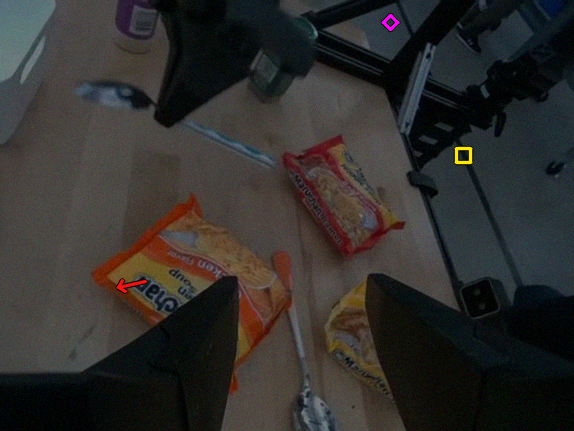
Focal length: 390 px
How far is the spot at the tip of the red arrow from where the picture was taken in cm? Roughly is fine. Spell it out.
Twenty-nine centimetres.

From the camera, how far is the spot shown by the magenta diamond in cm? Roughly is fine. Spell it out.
Three hundred thirty-three centimetres.

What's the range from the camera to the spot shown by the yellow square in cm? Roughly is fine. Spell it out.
Two hundred sixty-six centimetres.

